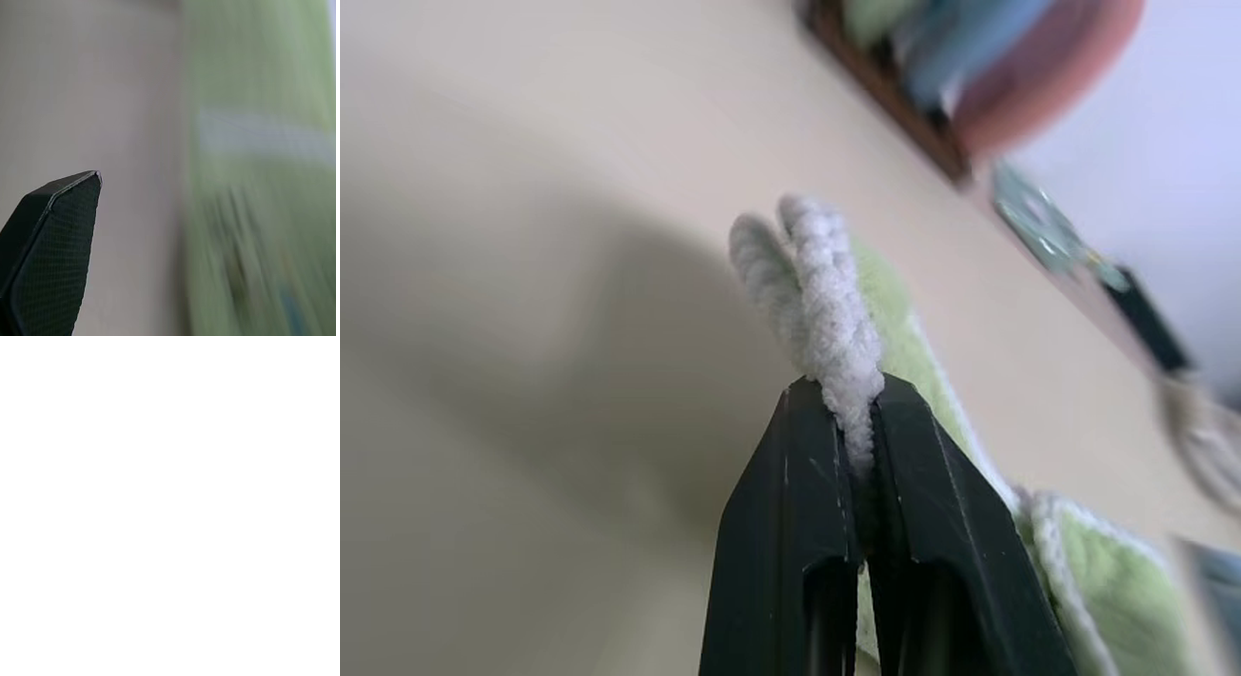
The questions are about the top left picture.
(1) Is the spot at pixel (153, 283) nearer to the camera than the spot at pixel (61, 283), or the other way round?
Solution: I'd say the spot at pixel (61, 283).
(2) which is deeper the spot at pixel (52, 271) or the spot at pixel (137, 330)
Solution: The spot at pixel (137, 330) is further away.
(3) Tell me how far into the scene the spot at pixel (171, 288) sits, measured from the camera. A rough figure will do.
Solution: Somewhere near 6 in.
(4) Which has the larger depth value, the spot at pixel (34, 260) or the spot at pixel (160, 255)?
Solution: The spot at pixel (160, 255) is deeper.
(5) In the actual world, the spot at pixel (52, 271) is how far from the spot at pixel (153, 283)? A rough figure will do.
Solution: I get 3 in.
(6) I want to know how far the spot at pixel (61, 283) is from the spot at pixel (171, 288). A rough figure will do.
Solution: Looks like 3 in.
